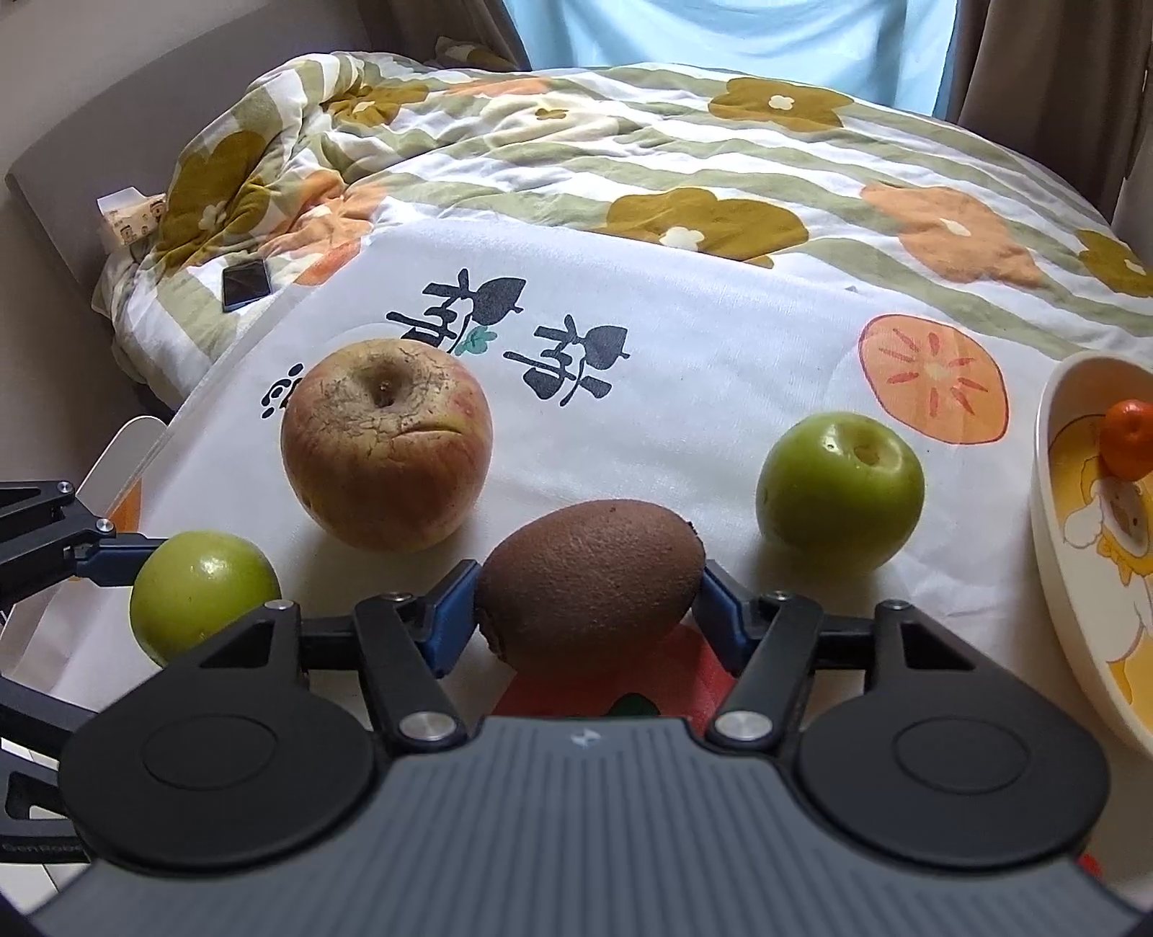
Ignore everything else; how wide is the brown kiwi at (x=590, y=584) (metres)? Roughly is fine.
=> 0.04
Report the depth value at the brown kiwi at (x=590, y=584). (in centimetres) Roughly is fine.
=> 12
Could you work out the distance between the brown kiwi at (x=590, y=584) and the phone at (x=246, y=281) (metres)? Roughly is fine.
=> 0.82
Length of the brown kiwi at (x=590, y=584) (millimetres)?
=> 58
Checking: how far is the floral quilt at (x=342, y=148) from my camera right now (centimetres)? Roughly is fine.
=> 83
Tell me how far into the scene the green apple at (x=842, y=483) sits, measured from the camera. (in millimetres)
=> 137
